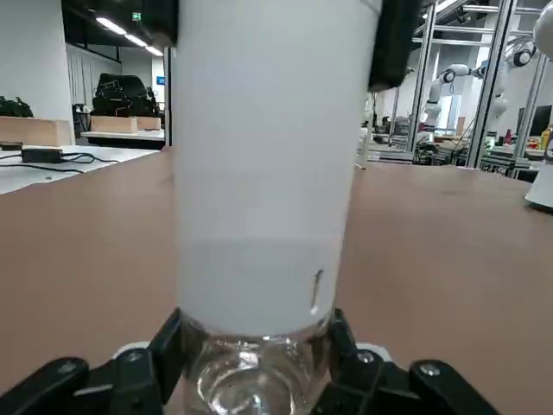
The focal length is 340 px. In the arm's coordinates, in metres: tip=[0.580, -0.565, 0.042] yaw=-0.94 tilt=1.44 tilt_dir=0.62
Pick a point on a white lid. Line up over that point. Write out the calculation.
White lid: pixel (263, 156)
Spot straight below the gripper: (256, 405)
Offset right in the picture ≈ 0.001 m
Offset up in the picture ≈ -0.036 m, ignoring height (the point only appears above the landing spot because of the viewpoint)
Picture right, in the arm's axes = (cos(yaw), sin(yaw)) = (cos(-0.94), sin(-0.94)) = (0.590, -0.808)
Picture up, in the arm's axes = (-sin(yaw), cos(yaw)) = (0.808, 0.590)
Move = offset right × picture right + offset up × picture up = 0.001 × (0.590, -0.808) + (-0.036) × (0.808, 0.590) = (-0.028, -0.022) m
Goal = tip + move = (0.580, -0.565) + (-0.028, -0.022) = (0.552, -0.587) m
Length of the move = √((-0.028)² + (-0.022)²) = 0.036 m
Lined up to begin with (within 0.02 m)? 0.036 ≥ 0.02, so no
